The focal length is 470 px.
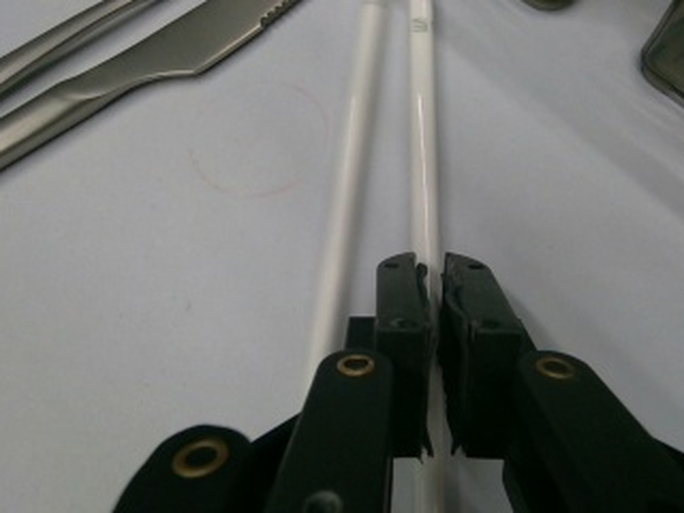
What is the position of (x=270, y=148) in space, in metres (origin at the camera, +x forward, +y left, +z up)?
(0.129, 0.019, 0.029)

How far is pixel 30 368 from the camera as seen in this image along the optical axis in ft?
0.365

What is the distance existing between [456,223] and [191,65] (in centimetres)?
9.1

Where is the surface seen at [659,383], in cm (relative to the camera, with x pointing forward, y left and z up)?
(9.9, -7.2, -2.9)

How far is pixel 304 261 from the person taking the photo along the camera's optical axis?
0.379ft

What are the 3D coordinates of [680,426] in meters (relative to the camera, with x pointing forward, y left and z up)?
(0.095, -0.074, -0.037)

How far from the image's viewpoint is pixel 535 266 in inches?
4.37

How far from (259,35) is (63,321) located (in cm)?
9.8

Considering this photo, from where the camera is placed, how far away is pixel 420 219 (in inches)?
4.62

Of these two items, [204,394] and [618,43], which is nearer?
[204,394]

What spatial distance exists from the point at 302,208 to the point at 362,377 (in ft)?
0.213

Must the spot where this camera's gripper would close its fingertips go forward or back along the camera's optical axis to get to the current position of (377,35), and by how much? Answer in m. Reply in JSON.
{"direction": "forward", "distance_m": 0.031}

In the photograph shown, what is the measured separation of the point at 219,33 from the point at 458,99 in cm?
7.5

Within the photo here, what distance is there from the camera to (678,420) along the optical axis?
9.5 cm

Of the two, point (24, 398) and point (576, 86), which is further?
point (576, 86)

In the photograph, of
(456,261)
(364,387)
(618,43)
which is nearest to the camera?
(364,387)

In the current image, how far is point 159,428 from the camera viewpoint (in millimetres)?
104

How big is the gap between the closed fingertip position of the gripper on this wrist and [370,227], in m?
0.019

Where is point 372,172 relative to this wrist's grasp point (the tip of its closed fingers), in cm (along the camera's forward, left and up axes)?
(1.3, 1.0, 2.9)

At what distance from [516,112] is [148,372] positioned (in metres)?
0.117

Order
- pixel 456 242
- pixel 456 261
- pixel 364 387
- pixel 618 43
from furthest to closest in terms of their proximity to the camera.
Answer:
1. pixel 618 43
2. pixel 456 242
3. pixel 456 261
4. pixel 364 387

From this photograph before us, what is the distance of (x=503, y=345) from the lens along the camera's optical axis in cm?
6.8

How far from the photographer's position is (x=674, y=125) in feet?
0.408

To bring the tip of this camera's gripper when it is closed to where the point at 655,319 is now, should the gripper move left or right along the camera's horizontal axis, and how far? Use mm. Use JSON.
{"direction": "right", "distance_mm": 56}

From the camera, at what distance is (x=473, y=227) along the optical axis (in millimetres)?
116

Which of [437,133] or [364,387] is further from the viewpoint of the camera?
[437,133]

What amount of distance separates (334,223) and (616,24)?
0.111 metres
